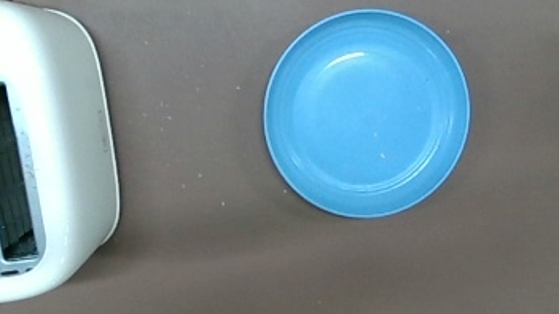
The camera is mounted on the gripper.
Width across the blue plate, please. about 20 centimeters
Distance, the toaster at (15, 70) to the blue plate at (365, 98)? about 32 centimeters
